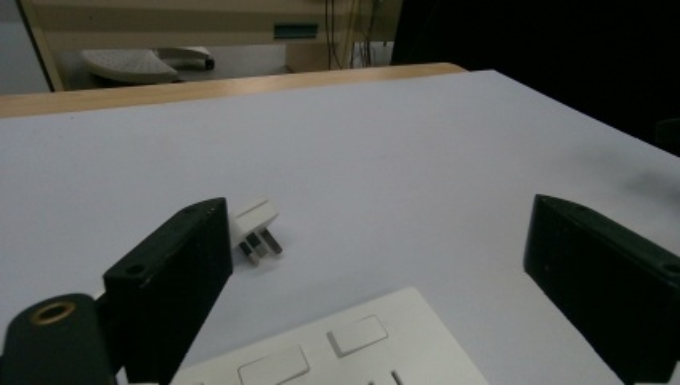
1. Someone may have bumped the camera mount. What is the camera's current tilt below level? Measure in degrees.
roughly 38°
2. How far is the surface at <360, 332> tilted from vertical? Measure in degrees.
roughly 85°
